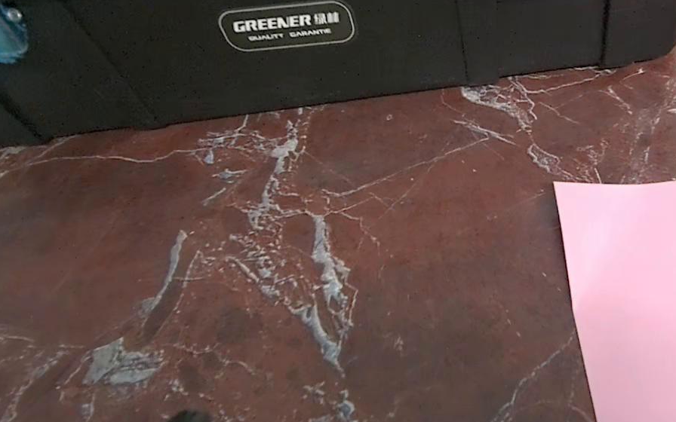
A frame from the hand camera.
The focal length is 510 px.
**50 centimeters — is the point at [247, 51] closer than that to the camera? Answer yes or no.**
yes

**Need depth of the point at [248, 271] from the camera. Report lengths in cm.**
23.7 centimeters

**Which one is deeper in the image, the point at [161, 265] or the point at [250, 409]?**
the point at [161, 265]

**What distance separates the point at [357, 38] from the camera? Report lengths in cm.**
24.2 centimeters

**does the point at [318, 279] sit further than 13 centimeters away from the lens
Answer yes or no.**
yes

